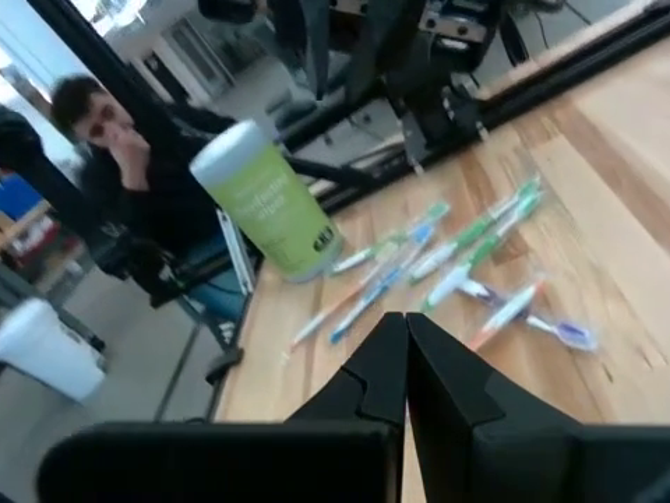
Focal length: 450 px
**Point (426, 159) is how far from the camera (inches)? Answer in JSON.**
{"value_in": 27.0}

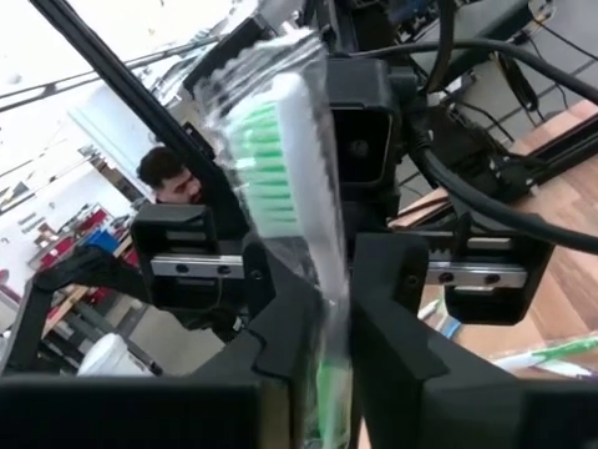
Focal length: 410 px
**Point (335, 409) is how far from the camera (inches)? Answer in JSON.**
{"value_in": 4.4}

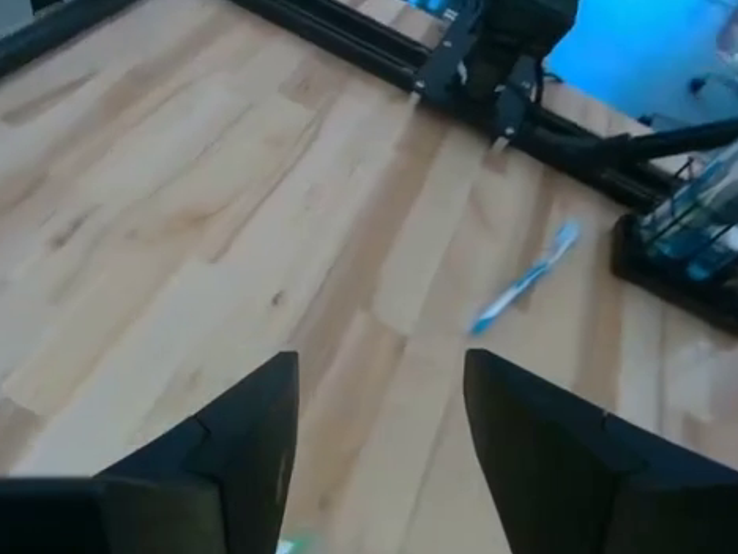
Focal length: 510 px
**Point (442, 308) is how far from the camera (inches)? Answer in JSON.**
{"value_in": 16.7}

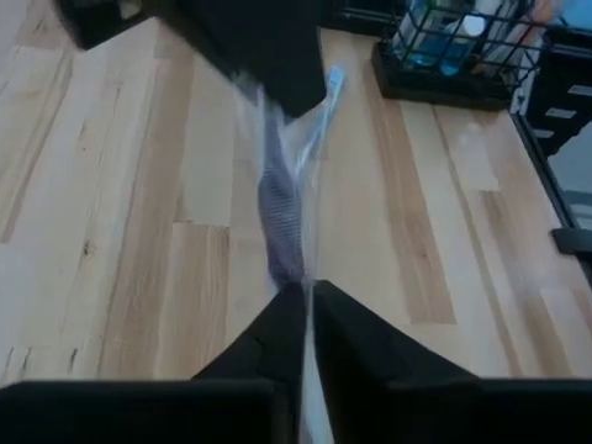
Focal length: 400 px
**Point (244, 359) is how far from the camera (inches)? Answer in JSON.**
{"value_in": 2.5}

